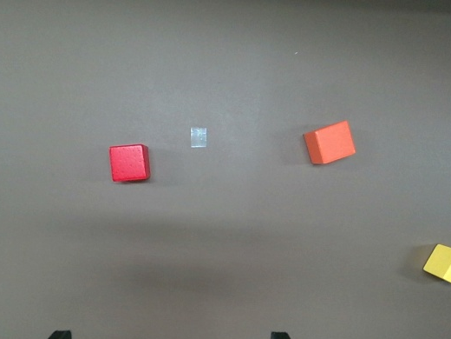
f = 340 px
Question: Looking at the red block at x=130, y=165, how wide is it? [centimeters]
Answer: roughly 5.4 cm

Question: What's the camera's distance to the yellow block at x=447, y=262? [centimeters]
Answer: It's about 52.3 cm away.

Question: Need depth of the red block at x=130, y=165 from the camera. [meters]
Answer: Roughly 0.475 m.

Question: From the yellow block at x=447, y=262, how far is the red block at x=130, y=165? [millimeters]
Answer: Looks like 512 mm.

